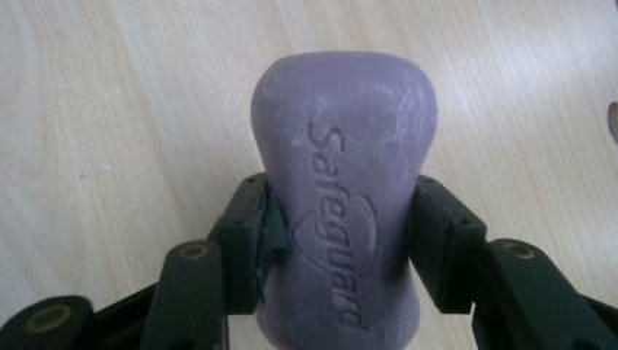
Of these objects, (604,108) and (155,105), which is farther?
(604,108)

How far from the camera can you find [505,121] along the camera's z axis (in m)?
0.25

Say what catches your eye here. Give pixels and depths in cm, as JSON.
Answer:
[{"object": "purple soap bar", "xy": [343, 197], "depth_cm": 7.4}]

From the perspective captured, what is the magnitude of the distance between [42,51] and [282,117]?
0.12 meters

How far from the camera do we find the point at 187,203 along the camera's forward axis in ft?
0.48

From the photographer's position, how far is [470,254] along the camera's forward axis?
0.228ft

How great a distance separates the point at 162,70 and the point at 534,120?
28.4 cm

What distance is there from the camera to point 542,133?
0.27 m

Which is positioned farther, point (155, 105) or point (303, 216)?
point (155, 105)

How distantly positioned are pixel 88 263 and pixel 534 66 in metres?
0.35

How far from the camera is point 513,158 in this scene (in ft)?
0.81

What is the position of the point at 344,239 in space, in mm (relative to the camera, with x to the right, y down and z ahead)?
(9, 16, 76)

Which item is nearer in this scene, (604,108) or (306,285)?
(306,285)

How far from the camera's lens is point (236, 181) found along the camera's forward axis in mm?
157

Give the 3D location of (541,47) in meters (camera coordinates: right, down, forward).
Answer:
(0.208, -0.114, 0.281)

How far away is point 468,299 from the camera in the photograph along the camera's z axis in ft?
0.24

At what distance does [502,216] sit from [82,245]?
25.9 centimetres

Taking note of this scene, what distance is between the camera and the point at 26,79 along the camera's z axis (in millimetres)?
127
